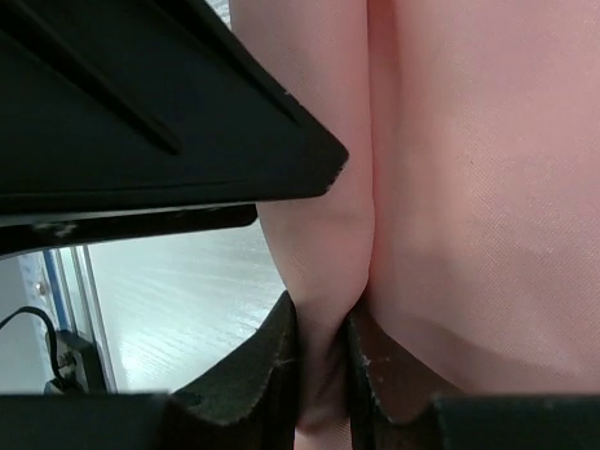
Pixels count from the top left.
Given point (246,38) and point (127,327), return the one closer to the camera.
point (246,38)

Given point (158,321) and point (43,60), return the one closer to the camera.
point (43,60)

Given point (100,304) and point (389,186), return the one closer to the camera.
point (389,186)

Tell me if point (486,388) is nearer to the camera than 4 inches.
nope

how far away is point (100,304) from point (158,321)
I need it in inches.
2.9 inches

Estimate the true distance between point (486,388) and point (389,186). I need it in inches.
2.2 inches

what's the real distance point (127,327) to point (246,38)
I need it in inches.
8.0 inches

